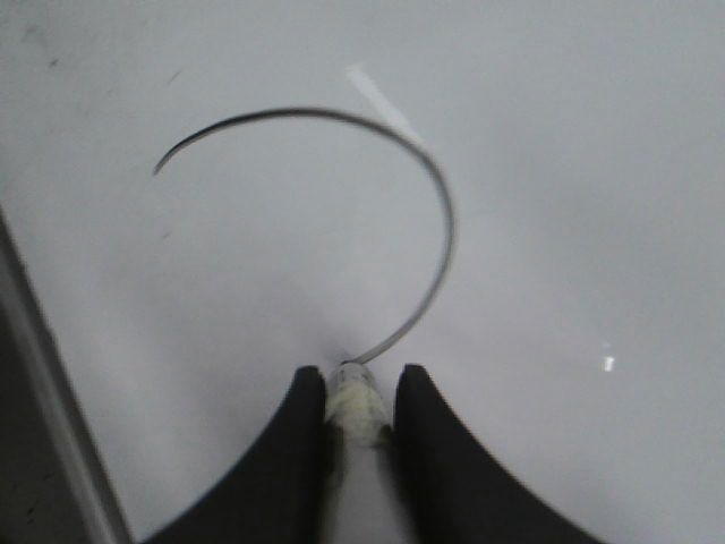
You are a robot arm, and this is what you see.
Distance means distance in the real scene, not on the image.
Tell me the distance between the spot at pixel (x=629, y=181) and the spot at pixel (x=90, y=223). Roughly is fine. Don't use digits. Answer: Twenty-two centimetres
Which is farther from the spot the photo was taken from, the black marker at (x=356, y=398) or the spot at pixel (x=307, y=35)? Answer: The spot at pixel (x=307, y=35)
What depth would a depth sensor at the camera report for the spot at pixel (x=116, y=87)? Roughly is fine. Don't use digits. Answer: Twenty-five centimetres
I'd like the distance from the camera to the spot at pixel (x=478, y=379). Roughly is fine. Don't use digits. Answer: Seventeen centimetres
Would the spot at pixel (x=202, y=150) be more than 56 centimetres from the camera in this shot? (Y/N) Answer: N
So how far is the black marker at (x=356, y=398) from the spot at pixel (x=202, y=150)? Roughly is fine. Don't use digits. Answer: Seventeen centimetres
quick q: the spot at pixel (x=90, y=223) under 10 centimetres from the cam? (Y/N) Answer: N
